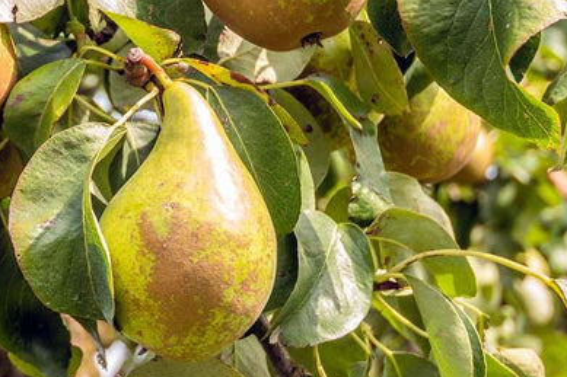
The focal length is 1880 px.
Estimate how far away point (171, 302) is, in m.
0.674
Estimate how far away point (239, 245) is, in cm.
68.1
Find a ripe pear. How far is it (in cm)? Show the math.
Pixel: (188, 237)
Endpoints: (188, 86), (188, 360)
Apparent span = 360 - 86 = 274 px
True span ≈ 10.0 cm
Distance = focal length * true span / apparent span = 1880 * 10.0 / 274 = 68.6 cm
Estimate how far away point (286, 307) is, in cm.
73.4
